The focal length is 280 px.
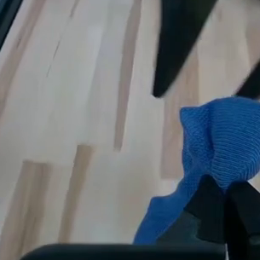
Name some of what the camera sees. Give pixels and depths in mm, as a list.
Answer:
- small blue knitted fabric garment (225, 143): 97 mm

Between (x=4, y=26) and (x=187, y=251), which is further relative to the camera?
(x=4, y=26)

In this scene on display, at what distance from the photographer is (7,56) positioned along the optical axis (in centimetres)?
33.2

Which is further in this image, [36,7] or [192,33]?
[36,7]

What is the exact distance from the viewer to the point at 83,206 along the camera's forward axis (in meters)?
0.265

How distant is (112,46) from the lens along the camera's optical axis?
36.9cm

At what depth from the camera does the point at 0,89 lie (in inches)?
12.20

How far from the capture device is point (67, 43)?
0.357 meters

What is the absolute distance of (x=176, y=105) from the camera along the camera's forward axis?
34.2 cm

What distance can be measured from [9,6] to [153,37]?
17.6 cm

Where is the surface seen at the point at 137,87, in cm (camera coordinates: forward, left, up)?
(34.4, -1.1, 5.2)

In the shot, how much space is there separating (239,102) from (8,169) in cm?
23.0

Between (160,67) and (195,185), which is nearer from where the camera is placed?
(195,185)

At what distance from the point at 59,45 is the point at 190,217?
32.4 centimetres

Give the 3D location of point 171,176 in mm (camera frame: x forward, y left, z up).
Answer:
(294, -45, -50)

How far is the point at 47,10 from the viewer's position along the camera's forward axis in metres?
0.376

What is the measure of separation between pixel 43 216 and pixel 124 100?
0.148 metres

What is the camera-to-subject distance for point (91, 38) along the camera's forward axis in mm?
368
